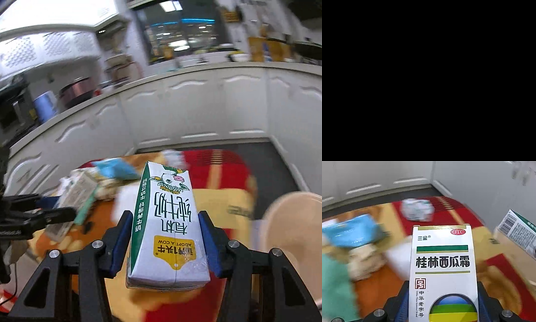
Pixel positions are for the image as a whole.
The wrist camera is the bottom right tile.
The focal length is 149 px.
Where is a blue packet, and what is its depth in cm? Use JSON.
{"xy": [353, 232], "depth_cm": 19.9}
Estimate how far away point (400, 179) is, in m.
1.25
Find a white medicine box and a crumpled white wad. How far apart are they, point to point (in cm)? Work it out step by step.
White medicine box: at (443, 290), depth: about 10.1 cm
Crumpled white wad: at (417, 210), depth: about 29.5 cm
Difference across the image: about 12.1 cm
Depth difference = 29.5 - 10.1 = 19.4 cm
Straight-line distance = sqrt(difference across the image^2 + depth difference^2) = sqrt(12.1^2 + 19.4^2) = 22.9 cm
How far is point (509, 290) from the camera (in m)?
0.24
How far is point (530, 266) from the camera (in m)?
0.53
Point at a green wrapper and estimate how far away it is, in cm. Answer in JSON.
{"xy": [331, 285], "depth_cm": 15.1}
